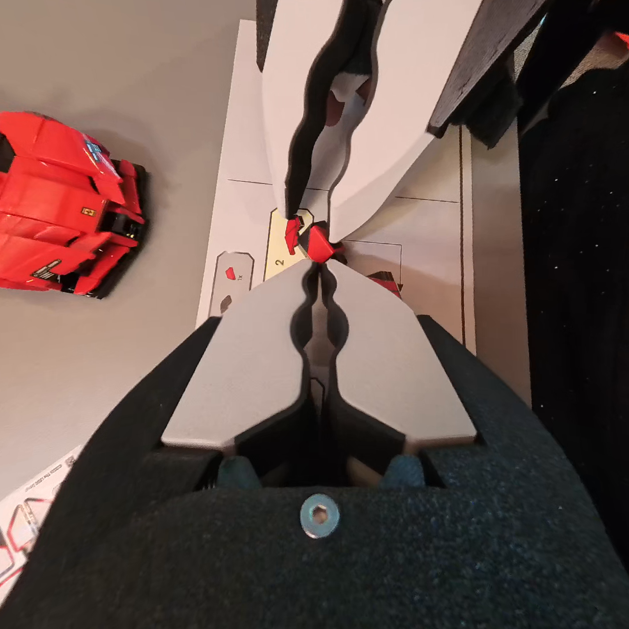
Estimate how far from the lens the point at (524, 15) is.
77 mm

Tell me the distance between the camera and the open instruction booklet at pixel (242, 113).
160 mm

Compare the depth of the point at (311, 131) and the point at (276, 407). Which is farther?
the point at (311, 131)

Please report the distance between the lens and the point at (474, 377).
77 mm

Is the distance from the camera to the point at (301, 12) greater than the distance to the point at (624, 221)?
no

Report the depth value at the point at (487, 190).
160 mm

